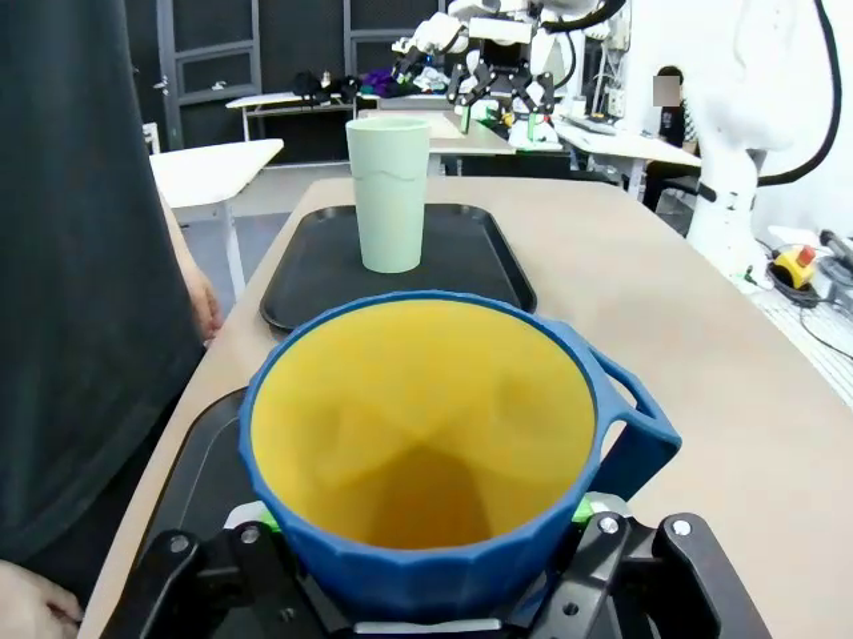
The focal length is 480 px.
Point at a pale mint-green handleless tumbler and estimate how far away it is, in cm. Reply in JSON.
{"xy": [389, 147], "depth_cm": 44.3}
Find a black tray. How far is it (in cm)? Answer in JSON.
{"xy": [469, 258], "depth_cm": 55.9}
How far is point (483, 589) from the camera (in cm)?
8.2
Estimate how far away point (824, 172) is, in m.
1.921
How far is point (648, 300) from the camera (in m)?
0.489
